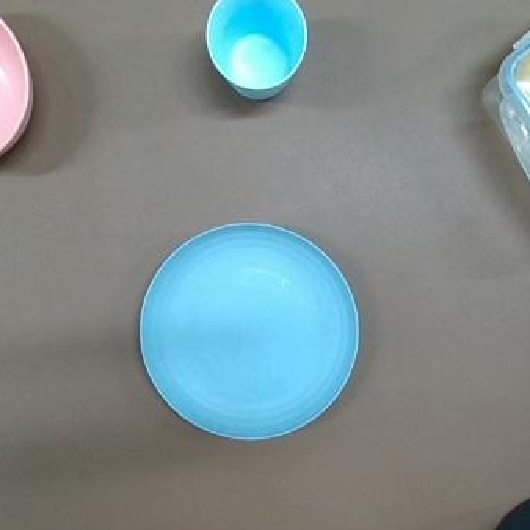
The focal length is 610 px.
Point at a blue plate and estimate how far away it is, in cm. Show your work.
Location: (248, 322)
Edge pixels: (172, 254), (325, 407)
Size in the image = sqrt((325 - 172)^2 + (407 - 254)^2) = 216 px
Physical size ≈ 20.0 cm
Distance = focal length * physical size / size in the image = 610 * 20.0 / 216 = 56.5 cm
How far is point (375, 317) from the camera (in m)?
0.576
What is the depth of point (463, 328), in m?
0.579
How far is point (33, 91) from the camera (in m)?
0.536
